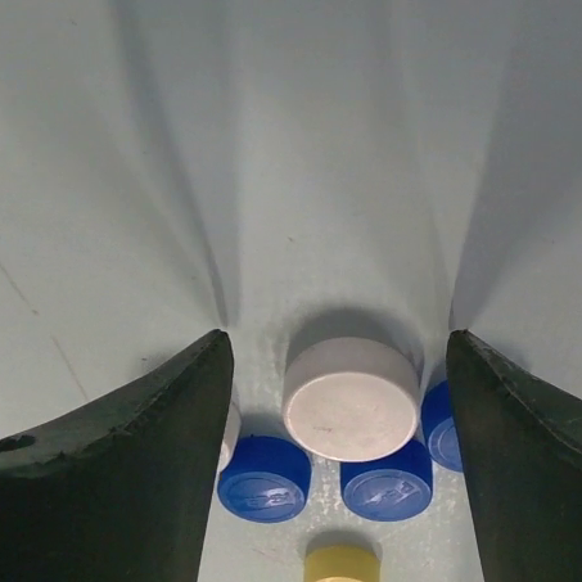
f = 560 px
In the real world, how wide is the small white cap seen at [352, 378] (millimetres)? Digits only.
37

